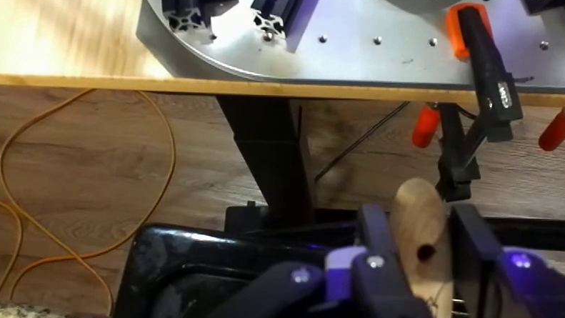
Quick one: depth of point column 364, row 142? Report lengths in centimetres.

131.9 centimetres.

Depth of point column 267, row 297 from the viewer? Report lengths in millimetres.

110 millimetres.

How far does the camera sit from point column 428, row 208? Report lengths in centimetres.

15.9 centimetres.

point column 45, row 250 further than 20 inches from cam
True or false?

True.

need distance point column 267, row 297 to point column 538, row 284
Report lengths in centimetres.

6.0 centimetres.

